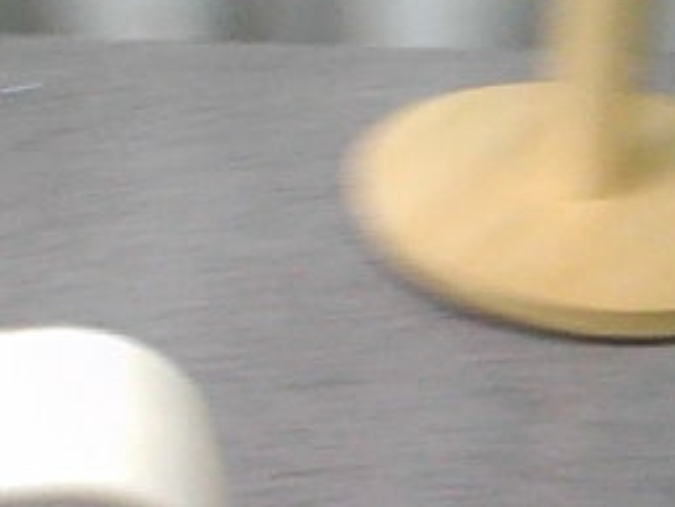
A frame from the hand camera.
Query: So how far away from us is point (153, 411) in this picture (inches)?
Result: 3.6
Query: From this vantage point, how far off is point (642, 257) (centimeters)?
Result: 35.7
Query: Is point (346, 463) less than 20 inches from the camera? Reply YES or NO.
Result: YES.
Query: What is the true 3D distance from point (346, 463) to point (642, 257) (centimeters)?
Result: 10.8
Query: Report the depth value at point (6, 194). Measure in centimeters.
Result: 40.7
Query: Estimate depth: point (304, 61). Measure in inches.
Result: 19.8
